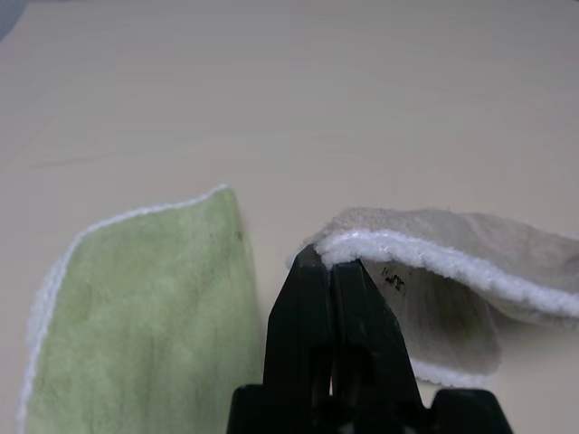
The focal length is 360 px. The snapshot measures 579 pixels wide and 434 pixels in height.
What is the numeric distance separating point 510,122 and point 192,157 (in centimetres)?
38.4

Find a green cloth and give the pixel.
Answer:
[137,308]

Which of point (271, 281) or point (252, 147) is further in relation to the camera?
point (252, 147)

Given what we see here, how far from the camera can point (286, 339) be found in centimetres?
7.6

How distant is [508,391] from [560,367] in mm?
42

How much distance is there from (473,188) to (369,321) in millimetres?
323

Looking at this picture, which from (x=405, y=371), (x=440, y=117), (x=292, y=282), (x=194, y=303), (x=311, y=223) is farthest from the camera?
(x=440, y=117)

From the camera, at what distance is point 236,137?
411 millimetres

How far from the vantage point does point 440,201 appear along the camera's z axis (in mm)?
339

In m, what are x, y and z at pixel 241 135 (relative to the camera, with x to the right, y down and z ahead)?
(-0.057, -0.100, 0.415)

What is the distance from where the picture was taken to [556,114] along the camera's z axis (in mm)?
446

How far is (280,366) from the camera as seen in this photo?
0.226 feet

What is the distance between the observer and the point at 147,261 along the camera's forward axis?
232mm

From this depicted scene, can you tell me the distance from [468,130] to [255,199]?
27.2 cm

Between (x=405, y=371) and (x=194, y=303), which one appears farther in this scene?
(x=194, y=303)

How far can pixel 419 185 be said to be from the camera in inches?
13.96

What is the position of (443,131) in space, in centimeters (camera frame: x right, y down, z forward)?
(18.2, -10.6, 42.0)

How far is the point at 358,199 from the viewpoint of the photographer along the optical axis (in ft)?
1.117
